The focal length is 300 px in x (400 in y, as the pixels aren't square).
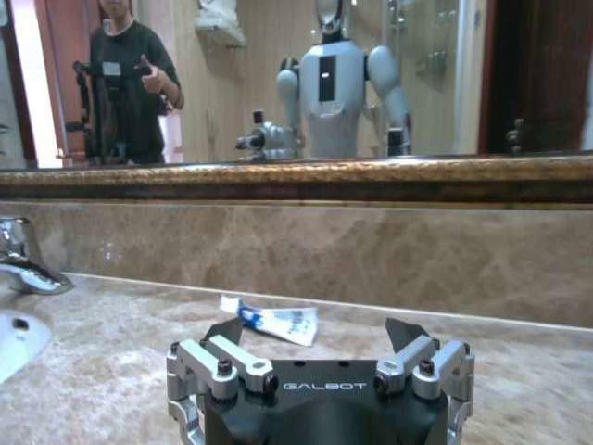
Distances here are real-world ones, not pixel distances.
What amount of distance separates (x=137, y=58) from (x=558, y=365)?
1.822m

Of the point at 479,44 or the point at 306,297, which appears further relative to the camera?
the point at 479,44

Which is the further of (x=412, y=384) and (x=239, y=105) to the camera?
(x=239, y=105)

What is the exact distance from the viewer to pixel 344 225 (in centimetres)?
48.5

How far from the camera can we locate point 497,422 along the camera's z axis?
0.289 m

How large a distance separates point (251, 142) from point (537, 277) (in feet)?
3.270

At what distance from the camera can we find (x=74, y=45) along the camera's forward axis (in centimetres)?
209.6

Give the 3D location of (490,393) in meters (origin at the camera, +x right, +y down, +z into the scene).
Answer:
(0.205, 0.130, 0.319)

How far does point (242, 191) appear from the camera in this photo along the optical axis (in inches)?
20.80

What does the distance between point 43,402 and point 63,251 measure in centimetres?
43.0

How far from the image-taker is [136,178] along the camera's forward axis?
0.580 m

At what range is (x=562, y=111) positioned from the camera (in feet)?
3.294

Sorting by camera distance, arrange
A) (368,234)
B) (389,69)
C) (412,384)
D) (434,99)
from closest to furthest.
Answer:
1. (412,384)
2. (368,234)
3. (389,69)
4. (434,99)

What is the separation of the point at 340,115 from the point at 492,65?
2.413 feet

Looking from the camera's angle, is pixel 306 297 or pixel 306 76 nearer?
pixel 306 297

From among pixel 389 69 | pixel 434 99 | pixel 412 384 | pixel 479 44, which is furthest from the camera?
pixel 434 99

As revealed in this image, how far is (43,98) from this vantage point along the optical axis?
2.094 metres

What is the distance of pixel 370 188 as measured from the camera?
1.515ft

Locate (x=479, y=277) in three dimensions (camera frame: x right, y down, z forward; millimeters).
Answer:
(262, 51, 435)

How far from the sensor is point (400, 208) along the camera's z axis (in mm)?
456

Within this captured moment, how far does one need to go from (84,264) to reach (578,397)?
0.847 meters

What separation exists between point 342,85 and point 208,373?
124.6 cm

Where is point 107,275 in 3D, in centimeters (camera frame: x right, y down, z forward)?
(-41.7, 7.4, 65.3)
